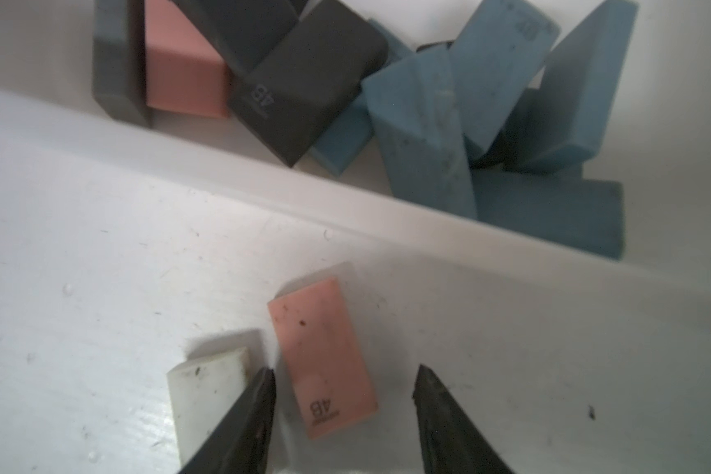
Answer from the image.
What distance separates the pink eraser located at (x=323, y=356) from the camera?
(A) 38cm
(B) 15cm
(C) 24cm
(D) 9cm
D
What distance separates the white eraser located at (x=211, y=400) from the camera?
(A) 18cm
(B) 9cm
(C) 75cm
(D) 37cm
B
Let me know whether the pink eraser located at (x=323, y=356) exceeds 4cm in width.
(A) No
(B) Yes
A
